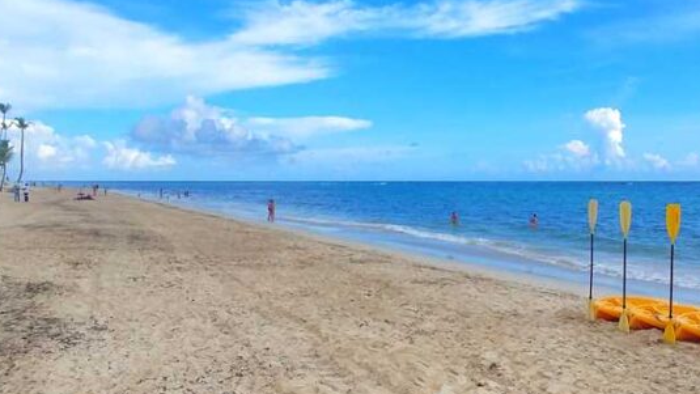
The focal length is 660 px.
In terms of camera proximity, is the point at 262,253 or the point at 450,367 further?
the point at 262,253

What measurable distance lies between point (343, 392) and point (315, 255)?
11.9 meters

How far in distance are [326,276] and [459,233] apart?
17929mm

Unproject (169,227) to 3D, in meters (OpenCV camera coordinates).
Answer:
(-7.21, 1.19, 27.96)

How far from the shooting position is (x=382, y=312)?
10.3 meters

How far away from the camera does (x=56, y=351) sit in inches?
300

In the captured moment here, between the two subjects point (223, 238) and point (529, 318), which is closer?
point (529, 318)

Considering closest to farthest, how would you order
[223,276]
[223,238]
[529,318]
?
1. [529,318]
2. [223,276]
3. [223,238]

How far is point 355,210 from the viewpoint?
190 ft

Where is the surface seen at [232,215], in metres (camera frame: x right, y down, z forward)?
(-7.42, 1.14, 43.97)

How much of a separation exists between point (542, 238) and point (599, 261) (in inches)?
320

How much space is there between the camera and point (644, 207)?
191ft

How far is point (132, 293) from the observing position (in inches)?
447

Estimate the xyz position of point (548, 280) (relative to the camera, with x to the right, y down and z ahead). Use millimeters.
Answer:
(4758, 1992, 15341)

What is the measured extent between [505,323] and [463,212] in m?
44.1

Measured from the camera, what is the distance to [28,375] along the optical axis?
267 inches

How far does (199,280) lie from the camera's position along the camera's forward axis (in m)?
13.1

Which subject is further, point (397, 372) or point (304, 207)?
point (304, 207)

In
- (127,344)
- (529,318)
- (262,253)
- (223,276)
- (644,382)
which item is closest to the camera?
(644,382)

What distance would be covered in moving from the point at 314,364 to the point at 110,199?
194 ft

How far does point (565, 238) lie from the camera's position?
27.1 meters

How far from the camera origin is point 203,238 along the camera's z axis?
74.7 ft

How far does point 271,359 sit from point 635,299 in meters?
6.31
